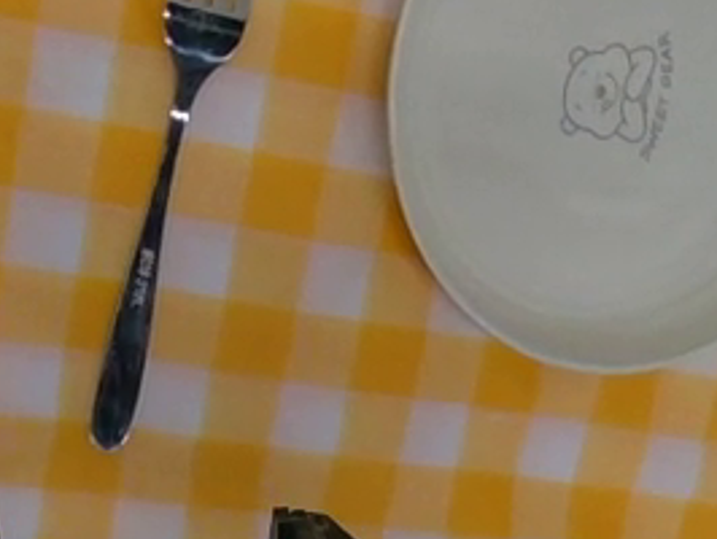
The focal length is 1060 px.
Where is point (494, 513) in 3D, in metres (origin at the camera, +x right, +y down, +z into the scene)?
(0.052, 0.094, 0.414)

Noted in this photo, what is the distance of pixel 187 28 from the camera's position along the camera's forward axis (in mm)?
341

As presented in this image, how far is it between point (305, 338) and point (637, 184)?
13.8cm

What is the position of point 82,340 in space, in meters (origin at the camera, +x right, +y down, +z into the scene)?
(-0.092, 0.023, 0.347)

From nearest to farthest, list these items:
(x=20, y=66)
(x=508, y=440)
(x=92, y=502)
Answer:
(x=20, y=66) → (x=92, y=502) → (x=508, y=440)

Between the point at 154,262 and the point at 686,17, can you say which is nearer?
the point at 154,262

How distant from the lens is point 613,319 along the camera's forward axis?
1.391ft

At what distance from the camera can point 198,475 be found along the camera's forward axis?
0.367 meters

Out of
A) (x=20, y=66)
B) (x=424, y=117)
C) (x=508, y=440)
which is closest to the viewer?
(x=20, y=66)

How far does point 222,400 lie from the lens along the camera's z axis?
1.209 ft

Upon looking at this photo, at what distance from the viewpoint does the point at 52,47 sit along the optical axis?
12.97 inches

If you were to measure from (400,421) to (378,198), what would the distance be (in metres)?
0.083

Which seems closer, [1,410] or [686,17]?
[1,410]

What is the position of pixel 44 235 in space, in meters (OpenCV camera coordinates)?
(-0.102, -0.012, 0.337)

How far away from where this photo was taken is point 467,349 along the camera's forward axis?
1.326 ft

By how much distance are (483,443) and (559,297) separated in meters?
0.061

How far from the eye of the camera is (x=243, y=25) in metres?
0.348

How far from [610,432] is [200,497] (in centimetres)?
16.6

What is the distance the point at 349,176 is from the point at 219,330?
69 millimetres

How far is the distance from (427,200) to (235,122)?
0.074 metres

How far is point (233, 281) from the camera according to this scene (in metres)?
0.365

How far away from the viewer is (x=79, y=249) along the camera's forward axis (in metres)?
0.343
